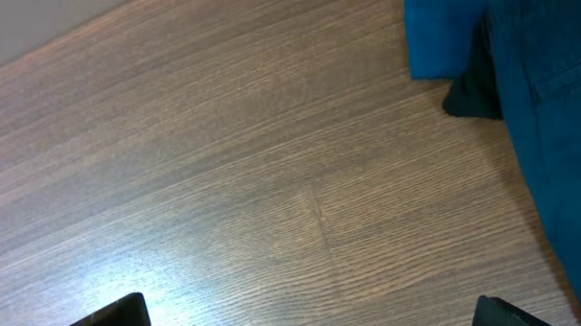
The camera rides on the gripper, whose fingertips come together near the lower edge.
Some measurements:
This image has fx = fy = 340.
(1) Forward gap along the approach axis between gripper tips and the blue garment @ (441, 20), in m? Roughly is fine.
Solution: Looks like 0.24 meters.
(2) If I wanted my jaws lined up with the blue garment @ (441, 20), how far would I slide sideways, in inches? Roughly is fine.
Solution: It comes to 4 inches right.
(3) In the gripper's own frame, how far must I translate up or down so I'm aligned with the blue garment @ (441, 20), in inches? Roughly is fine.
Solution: Move the gripper 3 inches up.
